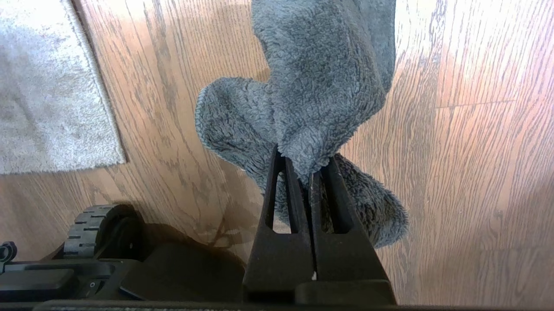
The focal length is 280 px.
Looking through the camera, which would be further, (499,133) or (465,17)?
(499,133)

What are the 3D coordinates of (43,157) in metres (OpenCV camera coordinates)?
(-0.403, 0.011, 0.477)

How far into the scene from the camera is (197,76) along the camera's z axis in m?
0.436

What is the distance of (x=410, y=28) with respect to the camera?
0.404 meters

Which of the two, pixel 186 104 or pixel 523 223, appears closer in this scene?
pixel 186 104

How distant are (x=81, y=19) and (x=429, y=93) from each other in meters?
0.539

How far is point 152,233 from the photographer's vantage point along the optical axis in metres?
0.561

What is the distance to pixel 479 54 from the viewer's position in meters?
0.415

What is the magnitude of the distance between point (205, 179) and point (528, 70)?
0.552 meters

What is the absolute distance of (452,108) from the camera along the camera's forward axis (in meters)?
0.448

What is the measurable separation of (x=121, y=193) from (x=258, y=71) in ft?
1.143

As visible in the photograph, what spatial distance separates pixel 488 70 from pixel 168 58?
0.493 meters

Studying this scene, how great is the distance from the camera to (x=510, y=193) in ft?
1.655

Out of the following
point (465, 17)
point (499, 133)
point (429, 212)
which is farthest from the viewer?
point (429, 212)

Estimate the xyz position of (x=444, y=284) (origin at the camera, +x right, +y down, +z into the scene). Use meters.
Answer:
(0.367, 0.292, 0.598)

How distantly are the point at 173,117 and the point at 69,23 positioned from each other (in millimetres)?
189

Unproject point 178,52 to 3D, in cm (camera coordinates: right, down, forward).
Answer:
(-15.0, -15.1, 42.4)

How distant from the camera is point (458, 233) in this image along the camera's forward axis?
0.543 m

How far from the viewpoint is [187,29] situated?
0.411 meters

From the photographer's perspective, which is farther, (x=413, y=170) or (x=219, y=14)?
(x=413, y=170)

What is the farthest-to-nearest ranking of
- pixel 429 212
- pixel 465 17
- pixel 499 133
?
pixel 429 212, pixel 499 133, pixel 465 17

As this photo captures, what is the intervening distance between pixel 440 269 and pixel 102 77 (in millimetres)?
739

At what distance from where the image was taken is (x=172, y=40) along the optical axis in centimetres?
41.7
